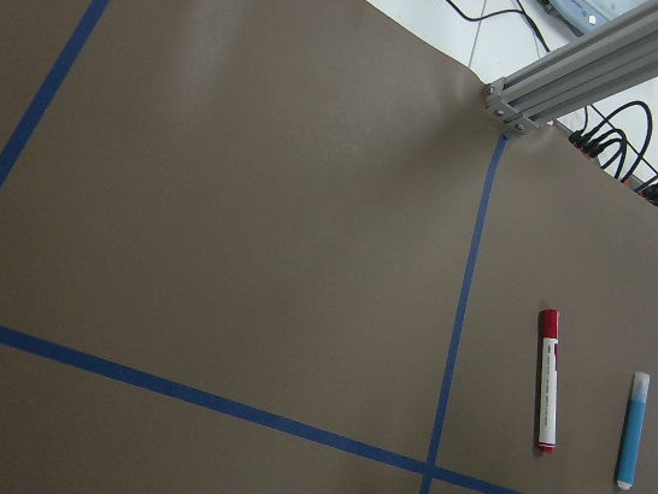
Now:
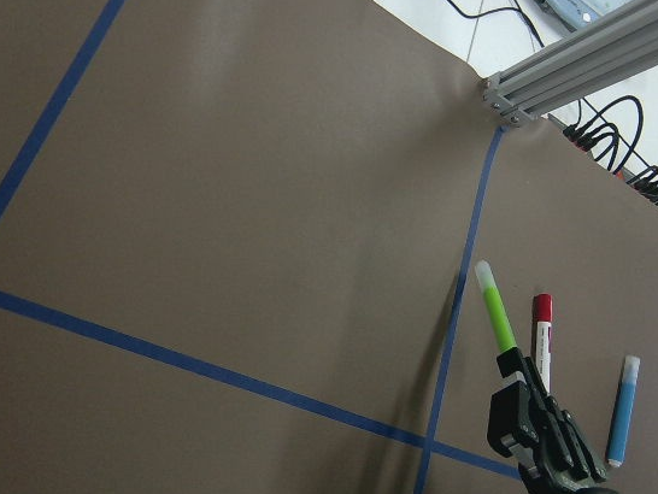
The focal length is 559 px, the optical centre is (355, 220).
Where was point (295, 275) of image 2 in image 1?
[288, 294]
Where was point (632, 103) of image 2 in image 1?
[640, 108]
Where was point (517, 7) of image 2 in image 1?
[521, 9]
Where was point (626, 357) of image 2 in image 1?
[635, 373]
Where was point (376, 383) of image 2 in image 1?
[374, 407]
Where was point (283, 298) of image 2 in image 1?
[275, 318]
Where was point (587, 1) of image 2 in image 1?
[592, 3]
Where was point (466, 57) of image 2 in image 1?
[468, 61]
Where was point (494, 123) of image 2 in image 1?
[498, 131]
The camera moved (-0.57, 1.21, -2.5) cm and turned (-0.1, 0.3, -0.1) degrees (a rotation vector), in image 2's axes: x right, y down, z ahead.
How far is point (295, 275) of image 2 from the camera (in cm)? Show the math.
In image 1: (288, 294)
Lens distortion: small
Without the rotation = (288, 294) rotated by (0.1, -0.3, 0.1) degrees = (285, 293)
Disparity in y = 293 - 275 = 18 px
Pixels from centre = 293 - 220 = 73 px
Depth = (focal length * move down - pixels from centre * move ahead) / disparity = (559 * 1.21 - 73 * (-2.5)) / 18 = (676.39 - (-182.5)) / 18 = 858.89 / 18 = 47.7 cm
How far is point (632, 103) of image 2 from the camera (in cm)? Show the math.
In image 1: (640, 108)
Lens distortion: small
Without the rotation = (640, 108) rotated by (0.1, -0.3, 0.1) degrees = (637, 108)
Disparity in x = 637 - 632 = 5 px, too small to triangulate
Estimated depth ~ 100.0 cm
